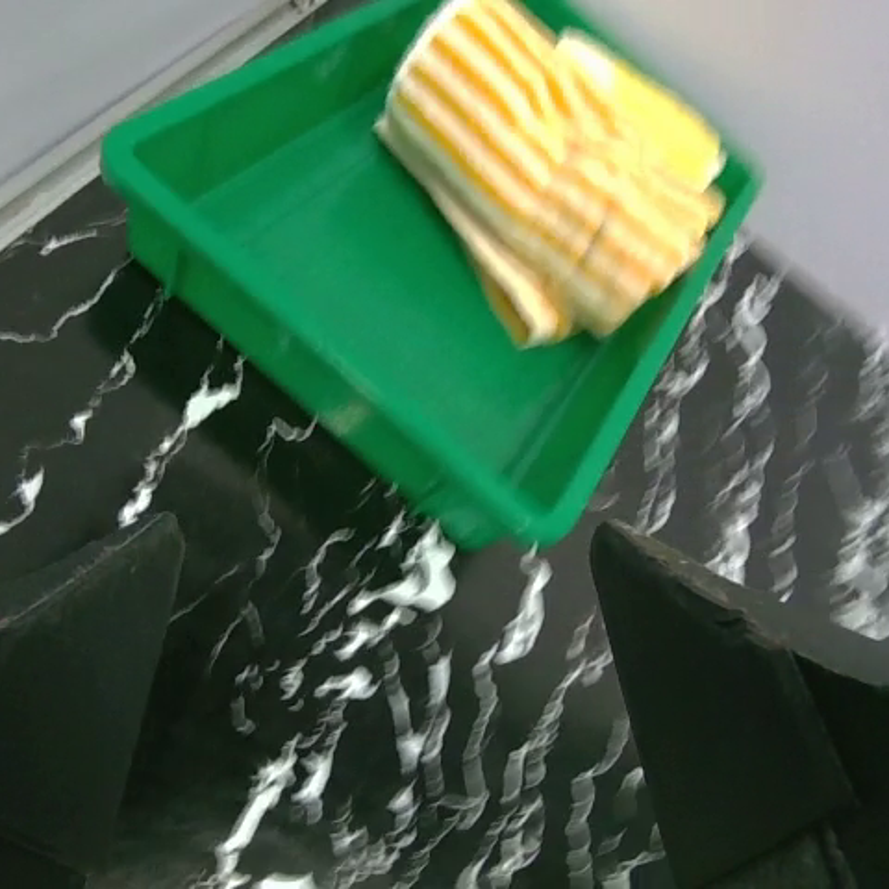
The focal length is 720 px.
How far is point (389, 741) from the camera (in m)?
0.289
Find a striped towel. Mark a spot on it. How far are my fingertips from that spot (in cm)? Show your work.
Where the fingertips would meet: at (386, 545), depth ~ 14.9 cm
Striped towel: at (575, 221), depth ~ 37.0 cm
Ahead = object depth - fingertip depth = 37.0 - 14.9 = 22.1 cm
Right of the fingertips ~ 9.4 cm
Down from the fingertips ~ -13.8 cm
Straight-line distance = sqrt(ahead**2 + right**2 + down**2) = sqrt(22.1**2 + 9.4**2 + (-13.8)**2) = 27.7 cm
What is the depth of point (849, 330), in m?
0.570
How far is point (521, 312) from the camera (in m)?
0.402
